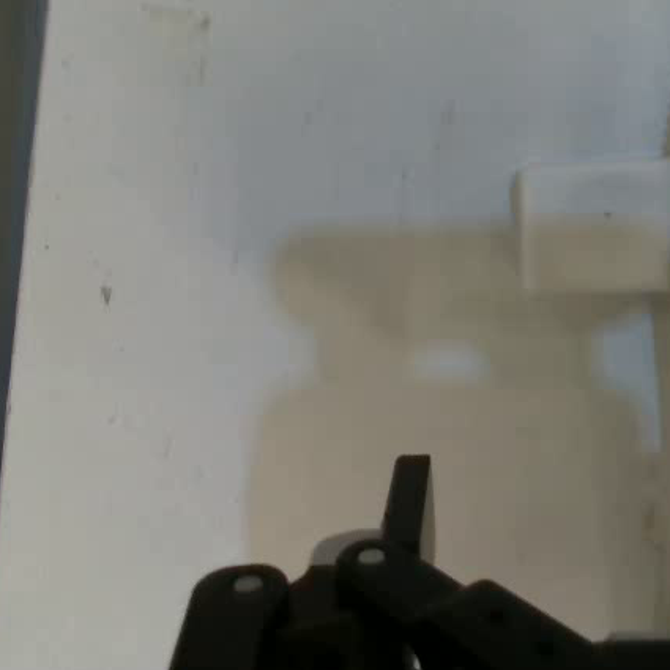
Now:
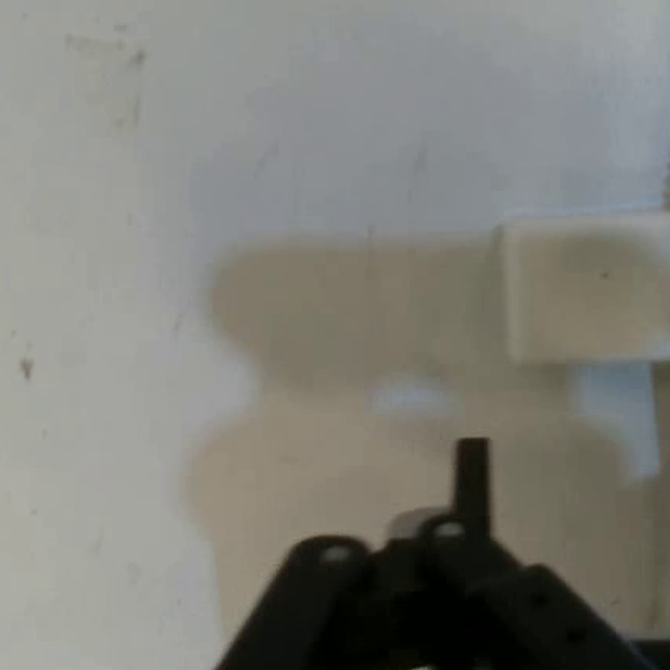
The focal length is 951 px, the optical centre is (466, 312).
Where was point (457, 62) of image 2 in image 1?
[481, 28]
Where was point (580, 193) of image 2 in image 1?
[588, 144]
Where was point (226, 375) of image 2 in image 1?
[277, 305]
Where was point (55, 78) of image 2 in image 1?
[131, 43]
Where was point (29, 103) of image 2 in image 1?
[108, 66]
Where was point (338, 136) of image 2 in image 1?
[375, 94]
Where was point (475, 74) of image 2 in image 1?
[496, 39]
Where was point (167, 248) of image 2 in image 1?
[227, 193]
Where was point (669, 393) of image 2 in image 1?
[664, 321]
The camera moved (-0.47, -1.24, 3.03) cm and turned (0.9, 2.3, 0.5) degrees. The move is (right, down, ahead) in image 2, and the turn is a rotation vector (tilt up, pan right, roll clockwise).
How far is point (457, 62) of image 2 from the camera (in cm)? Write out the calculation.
Match in image 1: (481, 28)
Lens distortion: small
With the camera's turn undone = (481, 28) rotated by (-0.9, -2.3, -0.5) degrees = (440, 44)
Parallax in y = 44 - 62 = -18 px
Pixels from centre = 44 - 312 = -268 px
Depth = (focal length × move down - pixels from centre × move ahead) / parallax = (951 × (-1.24) - (-268) × 3.03) / (-18) = (-1179.24 - (-812.04)) / (-18) = -367.2 / (-18) = 20.4 cm
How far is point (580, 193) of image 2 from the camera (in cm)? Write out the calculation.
Match in image 1: (588, 144)
Lens distortion: small
With the camera's turn undone = (588, 144) rotated by (-0.9, -2.3, -0.5) degrees = (548, 159)
Parallax in y = 159 - 193 = -34 px
Pixels from centre = 159 - 312 = -153 px
Depth = (focal length × move down - pixels from centre × move ahead) / parallax = (951 × (-1.24) - (-153) × 3.03) / (-34) = (-1179.24 - (-463.59)) / (-34) = -715.65 / (-34) = 21.0 cm
